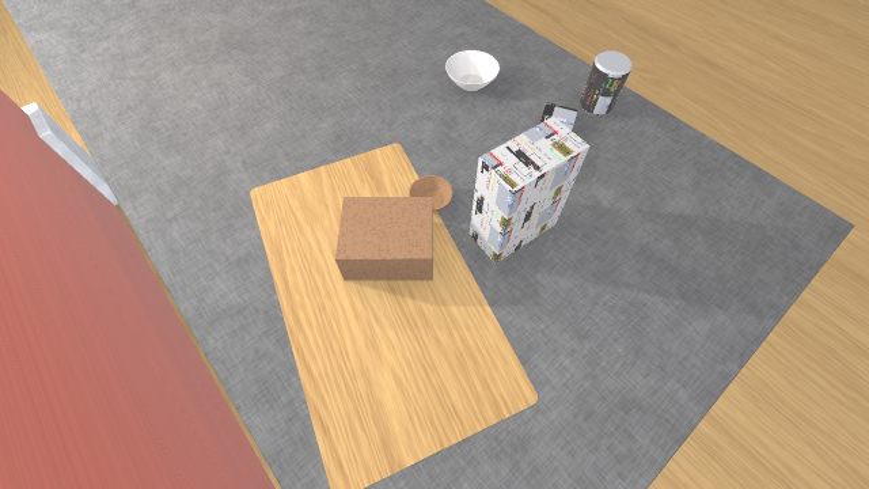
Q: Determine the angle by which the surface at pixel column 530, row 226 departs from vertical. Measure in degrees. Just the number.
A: 0
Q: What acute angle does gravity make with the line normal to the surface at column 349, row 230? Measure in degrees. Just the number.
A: 0
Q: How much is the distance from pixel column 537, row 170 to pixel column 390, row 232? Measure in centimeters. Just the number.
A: 24.5
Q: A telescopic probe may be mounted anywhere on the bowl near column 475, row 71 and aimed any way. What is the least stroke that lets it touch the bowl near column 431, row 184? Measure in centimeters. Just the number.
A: 25.1
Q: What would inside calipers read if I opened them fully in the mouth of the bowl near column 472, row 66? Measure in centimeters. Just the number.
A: 11.6
